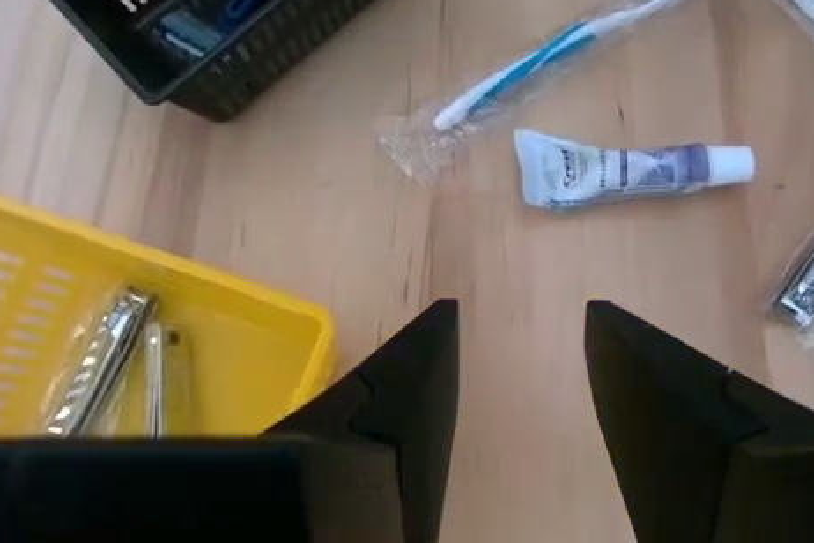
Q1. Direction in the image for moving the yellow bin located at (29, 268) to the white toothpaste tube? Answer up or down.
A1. Up.

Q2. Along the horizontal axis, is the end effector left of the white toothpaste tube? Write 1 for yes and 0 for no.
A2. 1

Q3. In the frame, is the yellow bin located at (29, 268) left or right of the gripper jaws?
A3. Left.

